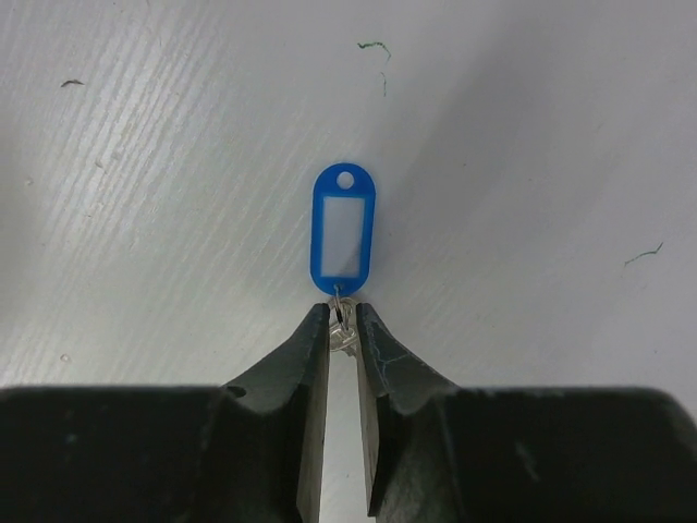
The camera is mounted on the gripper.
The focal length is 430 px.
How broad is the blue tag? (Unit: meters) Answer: 0.022
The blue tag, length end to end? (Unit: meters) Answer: 0.049
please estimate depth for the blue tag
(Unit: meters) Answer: 0.150
